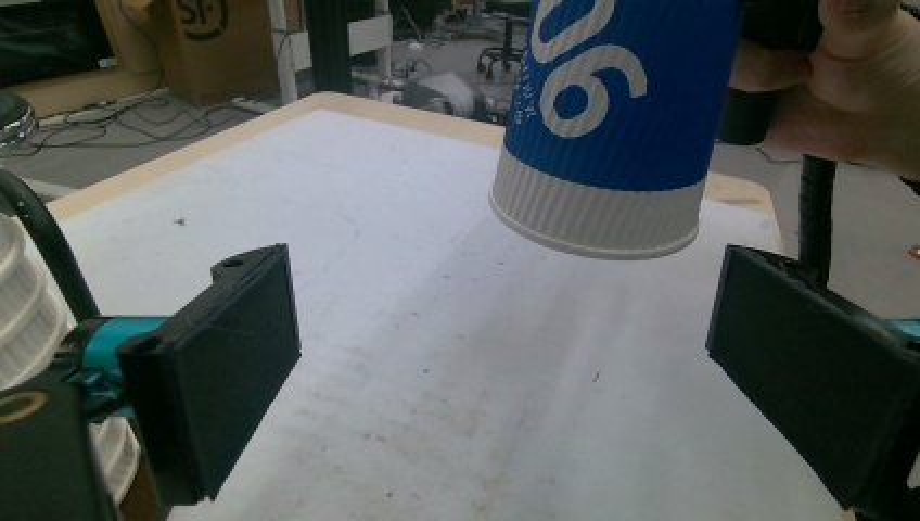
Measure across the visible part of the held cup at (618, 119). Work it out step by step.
Physical size ≈ 6.3 cm
Opposite edges: (512, 98), (714, 139)
Size in the image = √((714 - 512)² + (139 - 98)²) = 206 px
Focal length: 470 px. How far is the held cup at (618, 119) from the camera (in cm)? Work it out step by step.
Distance from the camera = focal length × physical size / size in the image = 470 × 6.3 / 206 = 14.4 cm
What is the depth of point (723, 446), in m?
0.228
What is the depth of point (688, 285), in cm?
33.1
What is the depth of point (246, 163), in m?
0.442
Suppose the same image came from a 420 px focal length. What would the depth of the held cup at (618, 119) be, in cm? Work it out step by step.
Distance from the camera = focal length × physical size / size in the image = 420 × 6.3 / 206 = 12.8 cm
